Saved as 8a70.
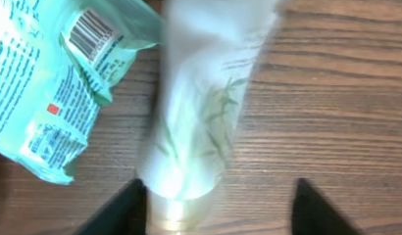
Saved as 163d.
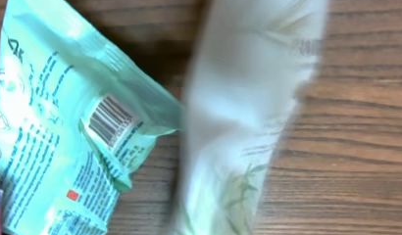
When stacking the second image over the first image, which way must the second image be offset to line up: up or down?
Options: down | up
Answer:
up
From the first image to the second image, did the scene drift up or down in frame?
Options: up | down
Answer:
down
